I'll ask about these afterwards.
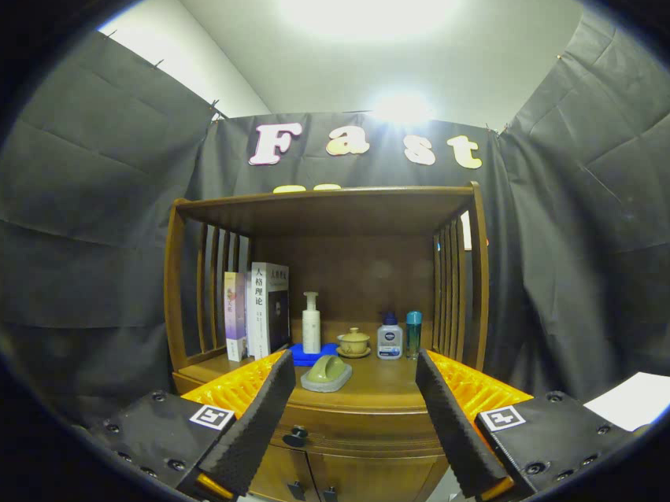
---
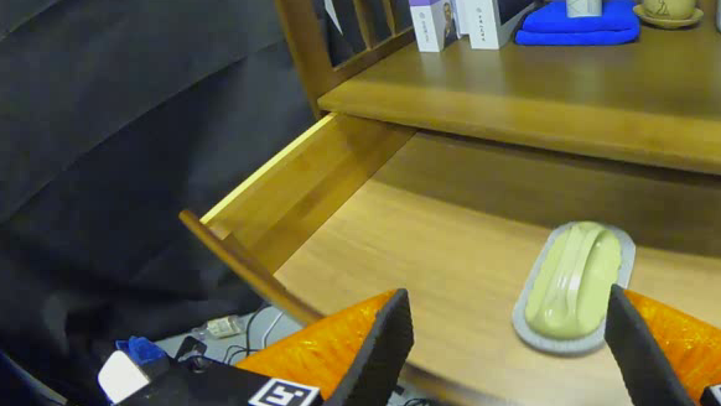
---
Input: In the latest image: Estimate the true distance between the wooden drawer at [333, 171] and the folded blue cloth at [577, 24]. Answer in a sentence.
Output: Measured in 3D, the distance from the wooden drawer at [333, 171] to the folded blue cloth at [577, 24] is 310 millimeters.
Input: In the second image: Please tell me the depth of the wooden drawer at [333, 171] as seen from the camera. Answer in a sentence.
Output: The distance from the camera to the wooden drawer at [333, 171] comes out to 427 millimeters.
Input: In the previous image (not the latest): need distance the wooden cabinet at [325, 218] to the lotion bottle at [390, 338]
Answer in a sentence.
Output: Measured point to point, the wooden cabinet at [325, 218] and the lotion bottle at [390, 338] are 350 millimeters apart.
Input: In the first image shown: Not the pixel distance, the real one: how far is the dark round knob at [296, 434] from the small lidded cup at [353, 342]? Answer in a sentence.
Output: The estimated distance from the small lidded cup at [353, 342] to the dark round knob at [296, 434] is 305 millimeters.
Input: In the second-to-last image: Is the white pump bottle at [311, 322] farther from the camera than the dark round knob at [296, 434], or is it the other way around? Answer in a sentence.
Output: Of the two, the white pump bottle at [311, 322] and the dark round knob at [296, 434], the farther is the white pump bottle.
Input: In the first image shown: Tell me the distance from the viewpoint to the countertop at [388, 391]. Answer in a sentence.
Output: In camera coordinates, the countertop at [388, 391] has a depth of 385 millimeters.
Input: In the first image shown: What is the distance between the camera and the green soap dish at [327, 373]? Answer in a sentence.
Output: The z-distance from the camera to the green soap dish at [327, 373] is 404 millimeters.
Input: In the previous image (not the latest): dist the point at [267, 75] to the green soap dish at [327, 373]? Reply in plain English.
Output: Straight-line distance, the point at [267, 75] to the green soap dish at [327, 373]: 3090 millimeters.
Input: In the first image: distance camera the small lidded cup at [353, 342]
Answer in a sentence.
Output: The camera is separated from the small lidded cup at [353, 342] by 576 millimeters.
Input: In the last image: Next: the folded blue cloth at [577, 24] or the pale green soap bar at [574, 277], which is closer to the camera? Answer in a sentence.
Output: Of the folded blue cloth at [577, 24] and the pale green soap bar at [574, 277], the shallower in depth is the pale green soap bar.
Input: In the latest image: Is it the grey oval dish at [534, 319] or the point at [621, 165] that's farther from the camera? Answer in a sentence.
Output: Of the grey oval dish at [534, 319] and the point at [621, 165], the one with the larger depth is the point at [621, 165].
